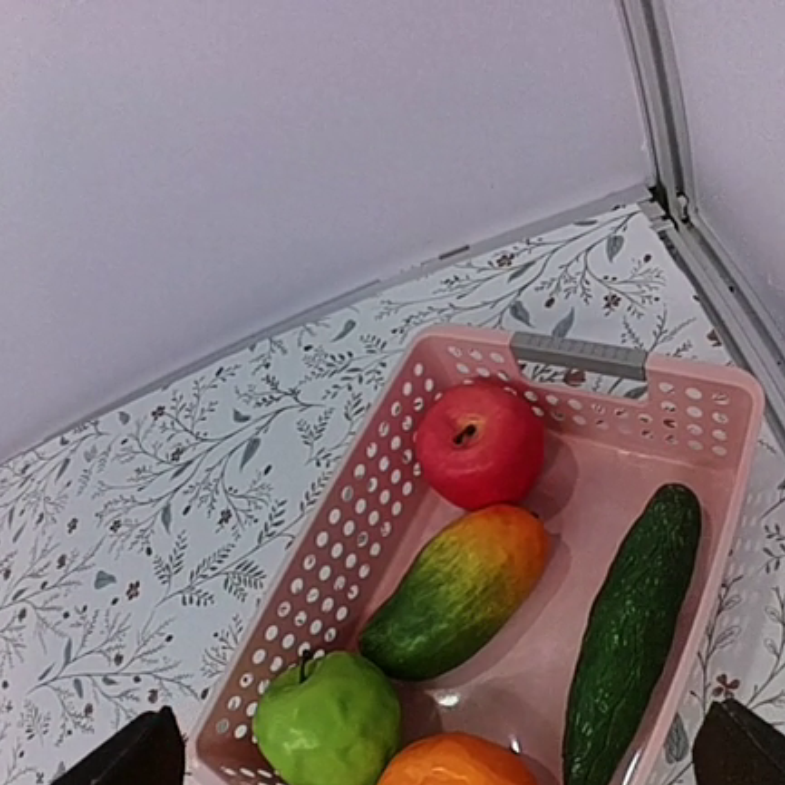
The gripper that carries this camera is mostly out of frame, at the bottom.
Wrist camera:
distance camera the pink basket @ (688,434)
Report lengths in cm. Roughly is fine.
=> 33
How far does the TCP still need to travel forward to reach the level of the green apple? Report lengths in cm. Roughly is fine.
=> 12
Test item: indicate whether the green apple is located left or right of the gripper.
=> left
By how much, and which way, is the pink basket off to the side of the gripper? Report lengths in cm. Roughly is fine. Count right as positive.
=> 14
